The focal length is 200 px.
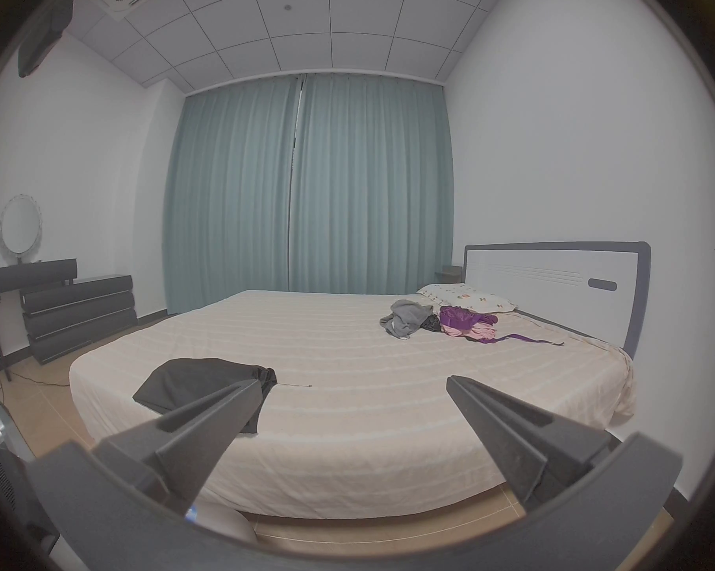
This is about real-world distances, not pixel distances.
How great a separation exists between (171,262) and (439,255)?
3049 millimetres

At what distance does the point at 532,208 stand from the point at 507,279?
1.580ft

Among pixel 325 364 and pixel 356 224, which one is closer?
pixel 325 364

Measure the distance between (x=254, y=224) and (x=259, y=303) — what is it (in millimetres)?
1022

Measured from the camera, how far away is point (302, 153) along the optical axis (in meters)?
1.775

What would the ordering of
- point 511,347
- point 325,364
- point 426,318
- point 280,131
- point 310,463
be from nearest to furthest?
point 310,463 → point 325,364 → point 511,347 → point 426,318 → point 280,131

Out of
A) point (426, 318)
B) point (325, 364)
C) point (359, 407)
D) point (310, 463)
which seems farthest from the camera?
point (426, 318)

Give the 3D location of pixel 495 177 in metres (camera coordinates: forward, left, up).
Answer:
(1.263, -1.055, 0.805)

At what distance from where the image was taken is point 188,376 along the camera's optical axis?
0.389 meters

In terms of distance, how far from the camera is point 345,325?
92.4 cm

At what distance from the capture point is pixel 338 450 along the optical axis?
29.5 centimetres

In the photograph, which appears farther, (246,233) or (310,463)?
(246,233)

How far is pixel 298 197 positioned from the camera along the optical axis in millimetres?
1839

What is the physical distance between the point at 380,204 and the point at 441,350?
1.598 metres

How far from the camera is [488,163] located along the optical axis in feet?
4.309

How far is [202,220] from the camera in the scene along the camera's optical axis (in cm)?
180.6

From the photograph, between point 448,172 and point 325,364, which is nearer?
point 325,364

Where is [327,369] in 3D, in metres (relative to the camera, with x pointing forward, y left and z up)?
(0.545, 0.083, -0.235)

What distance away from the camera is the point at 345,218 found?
1904mm

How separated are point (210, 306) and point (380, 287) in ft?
4.862

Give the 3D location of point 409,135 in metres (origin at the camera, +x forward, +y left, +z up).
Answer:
(1.813, -0.557, 1.573)

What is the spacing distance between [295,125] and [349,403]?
94.47 inches

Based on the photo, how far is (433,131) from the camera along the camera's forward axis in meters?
1.819
